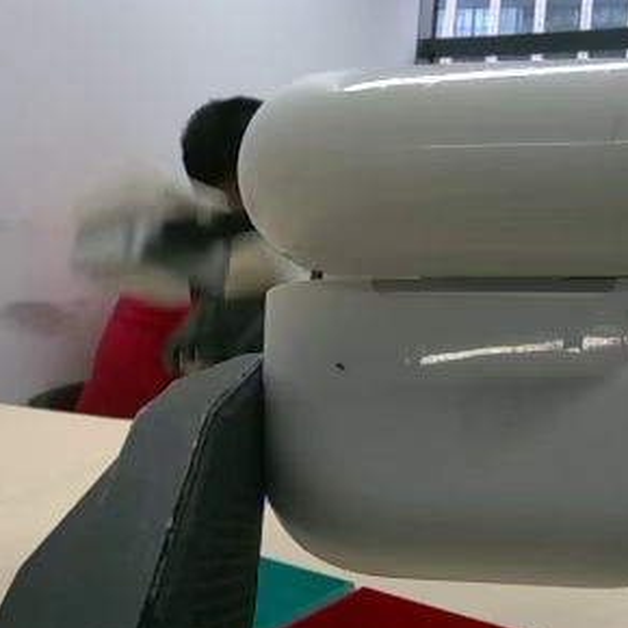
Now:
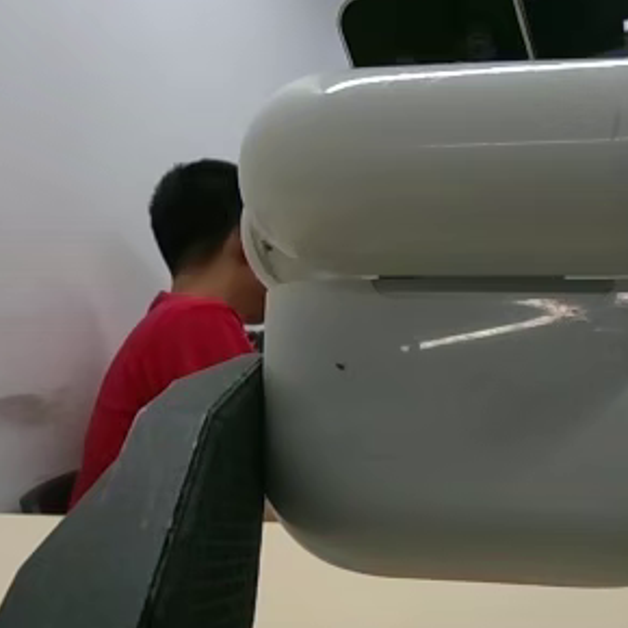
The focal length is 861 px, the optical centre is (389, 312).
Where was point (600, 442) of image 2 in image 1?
moved
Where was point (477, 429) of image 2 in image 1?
moved
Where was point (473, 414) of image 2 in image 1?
moved
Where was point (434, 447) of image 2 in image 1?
moved
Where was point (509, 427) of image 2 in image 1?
moved
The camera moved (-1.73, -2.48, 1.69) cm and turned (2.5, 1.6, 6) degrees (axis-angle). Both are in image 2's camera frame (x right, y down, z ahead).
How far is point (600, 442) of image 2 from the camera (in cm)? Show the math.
In image 1: it moved, so can't triangulate
Depth: about 8.6 cm
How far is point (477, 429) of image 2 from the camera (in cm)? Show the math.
In image 1: it moved, so can't triangulate
Depth: about 8.8 cm
